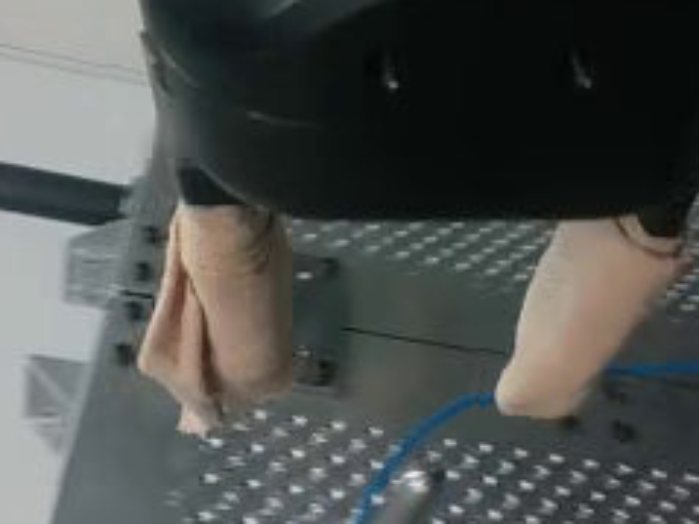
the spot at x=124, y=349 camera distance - 44.7 centimeters
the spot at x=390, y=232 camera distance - 56.6 centimeters
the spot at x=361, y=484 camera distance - 42.5 centimeters
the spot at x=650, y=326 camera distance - 56.4 centimeters
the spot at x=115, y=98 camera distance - 167.9 centimeters
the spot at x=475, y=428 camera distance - 46.7 centimeters
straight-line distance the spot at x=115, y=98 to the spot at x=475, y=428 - 136.9 centimeters
